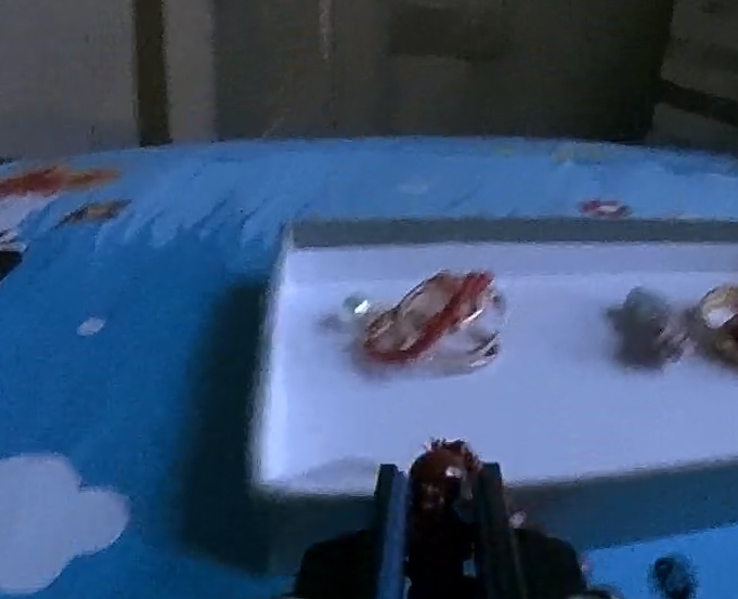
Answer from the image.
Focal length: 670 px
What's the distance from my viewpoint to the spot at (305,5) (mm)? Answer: roughly 917 millimeters
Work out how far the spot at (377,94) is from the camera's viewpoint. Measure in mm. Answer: roughly 982 millimeters
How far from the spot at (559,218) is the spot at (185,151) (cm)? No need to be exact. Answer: roughly 32 centimeters
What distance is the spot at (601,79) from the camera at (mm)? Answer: roughly 969 millimeters
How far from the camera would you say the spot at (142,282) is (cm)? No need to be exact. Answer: roughly 33 centimeters
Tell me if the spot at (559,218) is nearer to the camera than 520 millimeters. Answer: yes
